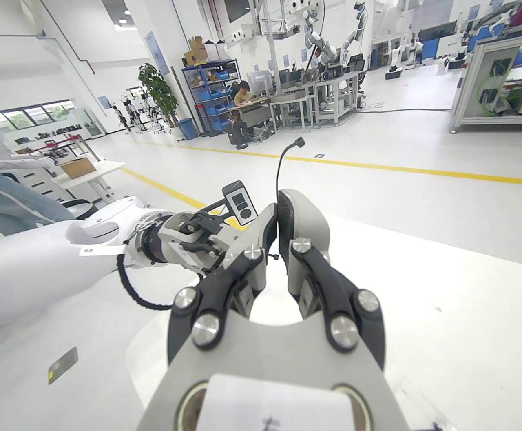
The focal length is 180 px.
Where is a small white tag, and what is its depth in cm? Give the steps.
Pixel: (236, 403)
Opposite edges: (203, 402), (350, 402)
Size in the image = 350 - 203 = 147 px
True size: about 3.6 cm
Depth = focal length * true size / size in the image = 180 * 3.6 / 147 = 4.4 cm
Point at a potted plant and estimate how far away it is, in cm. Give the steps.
Pixel: (151, 78)
Opposite edges: (153, 99), (170, 88)
Size in the image = sqrt((170 - 153)^2 + (99 - 88)^2) = 20 px
True size: about 51.4 cm
Depth = focal length * true size / size in the image = 180 * 51.4 / 20 = 462.6 cm
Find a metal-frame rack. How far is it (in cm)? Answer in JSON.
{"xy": [207, 80], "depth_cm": 454.9}
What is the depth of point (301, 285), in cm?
8.7
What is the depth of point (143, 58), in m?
5.45
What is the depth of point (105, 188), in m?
2.21
